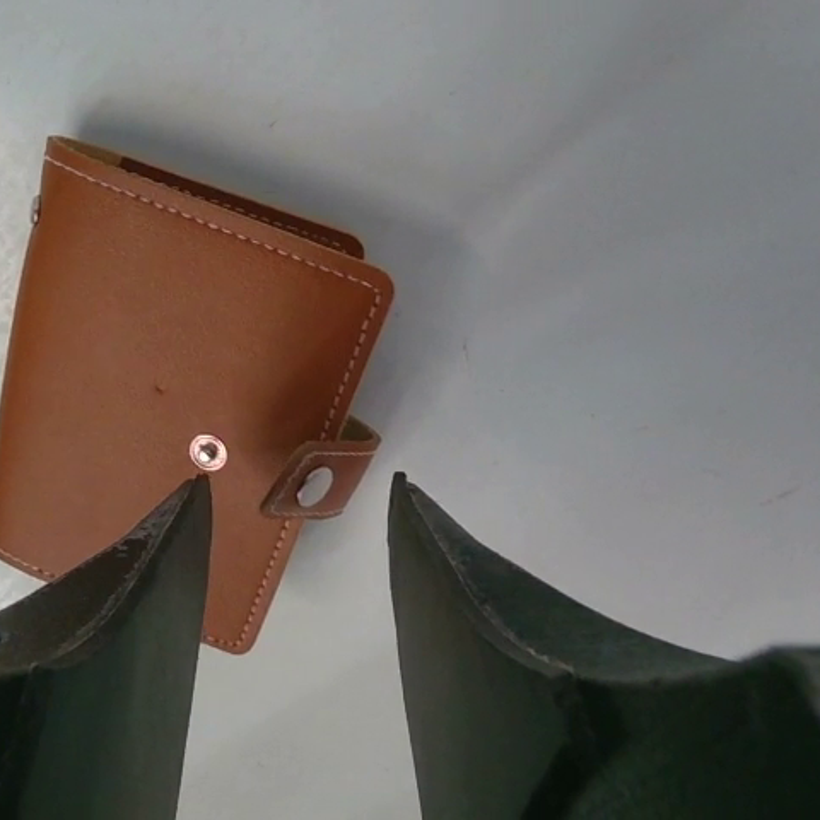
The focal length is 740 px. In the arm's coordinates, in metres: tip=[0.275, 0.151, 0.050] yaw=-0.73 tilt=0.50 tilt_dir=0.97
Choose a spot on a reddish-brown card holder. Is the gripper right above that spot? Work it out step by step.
Reddish-brown card holder: pixel (156, 368)
Where the gripper would land: (298, 488)
Gap right in the picture ≈ -0.032 m
Gap up in the picture ≈ 0.019 m
Picture right, in the arm's axes = (cos(yaw), sin(yaw)) = (cos(-0.73), sin(-0.73)) = (0.745, -0.667)
Picture up, in the arm's axes = (-sin(yaw), cos(yaw)) = (0.667, 0.745)
Move = gap right × picture right + gap up × picture up = -0.032 × (0.745, -0.667) + 0.019 × (0.667, 0.745) = (-0.011, 0.035) m
Target = tip + move = (0.275, 0.151) + (-0.011, 0.035) = (0.264, 0.186) m
Length of the move = √((-0.011)² + 0.035²) = 0.037 m
Lined up (within 0.02 m)? 0.037 ≥ 0.02, so no
